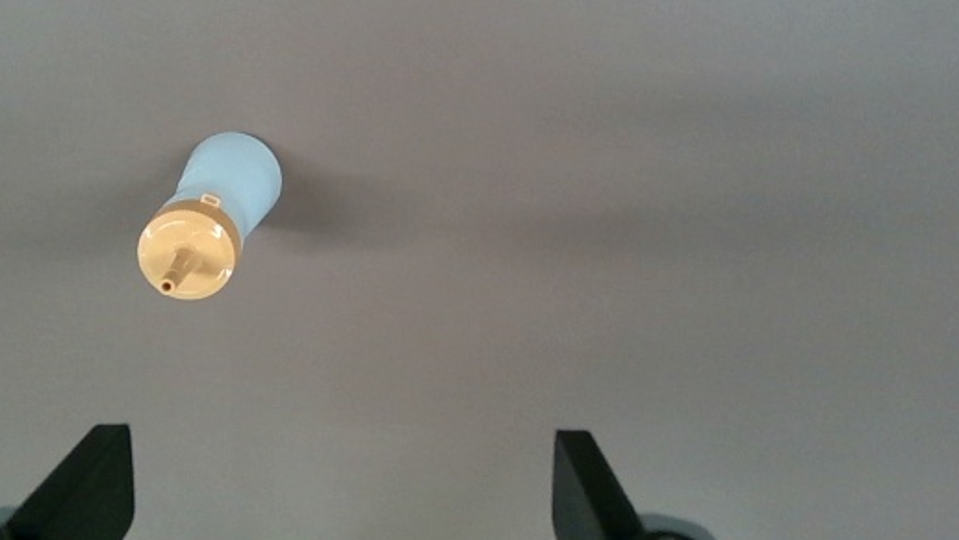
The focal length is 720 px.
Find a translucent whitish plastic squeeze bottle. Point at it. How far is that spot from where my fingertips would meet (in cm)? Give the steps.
Where the fingertips would meet: pixel (349, 444), depth ≈ 16.4 cm
Translucent whitish plastic squeeze bottle: pixel (191, 244), depth ≈ 38.9 cm
Forward = object depth - fingertip depth = 38.9 - 16.4 = 22.5 cm
Right of the fingertips ≈ -10.0 cm
Down from the fingertips ≈ -2.7 cm
Straight-line distance = √(forward² + right² + down²) = √(22.5² + (-10.0)² + (-2.7)²) = 24.8 cm
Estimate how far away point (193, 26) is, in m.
0.51
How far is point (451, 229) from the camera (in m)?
0.56
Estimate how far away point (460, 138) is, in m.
0.54
